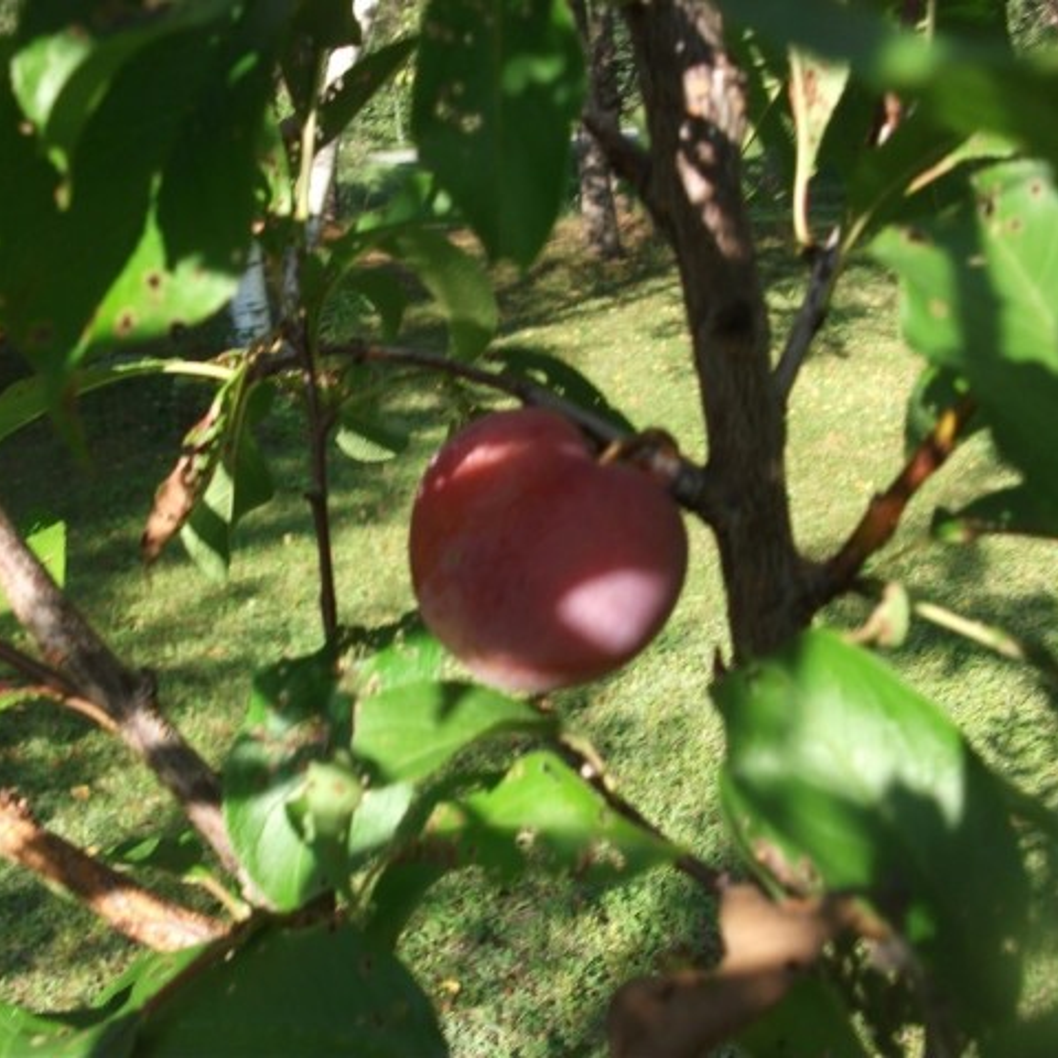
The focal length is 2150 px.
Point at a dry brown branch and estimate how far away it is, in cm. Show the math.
Position in the image: (893, 501)
Edge pixels: (818, 602), (970, 400)
Apparent span = √((970 - 818)² + (602 - 400)²) = 253 px
True span ≈ 4.1 cm
Distance = focal length · true span / apparent span = 2150 · 4.1 / 253 = 34.8 cm
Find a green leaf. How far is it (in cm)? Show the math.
Position in the image: (878, 807)
Edge pixels: (754, 662), (1019, 984)
Apparent span = √((1019 - 754)² + (984 - 662)²) = 417 px
True span ≈ 6.3 cm
Distance = focal length · true span / apparent span = 2150 · 6.3 / 417 = 32.5 cm
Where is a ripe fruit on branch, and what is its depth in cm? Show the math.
Position in the image: (541, 554)
Edge pixels: (437, 452), (640, 649)
Apparent span = √((640 - 437)² + (649 - 452)²) = 283 px
True span ≈ 5.0 cm
Distance = focal length · true span / apparent span = 2150 · 5.0 / 283 = 38.0 cm
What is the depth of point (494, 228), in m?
0.345
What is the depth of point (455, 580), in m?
0.386
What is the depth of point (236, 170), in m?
0.317
